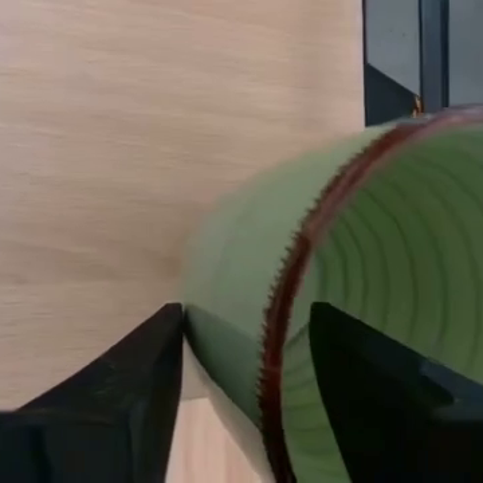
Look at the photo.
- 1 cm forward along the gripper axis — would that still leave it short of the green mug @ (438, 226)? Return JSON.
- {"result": true}
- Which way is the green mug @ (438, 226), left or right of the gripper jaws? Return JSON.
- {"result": "right"}
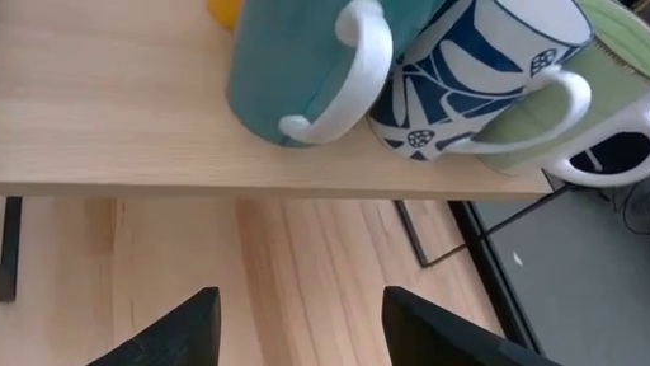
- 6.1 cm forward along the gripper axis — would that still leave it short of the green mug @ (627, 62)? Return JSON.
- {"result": true}
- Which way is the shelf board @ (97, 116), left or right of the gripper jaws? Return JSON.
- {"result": "left"}
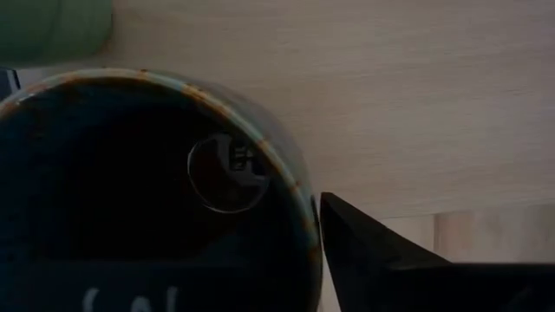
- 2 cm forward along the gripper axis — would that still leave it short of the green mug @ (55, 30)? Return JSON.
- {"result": true}
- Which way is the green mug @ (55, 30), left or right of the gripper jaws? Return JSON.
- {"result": "left"}
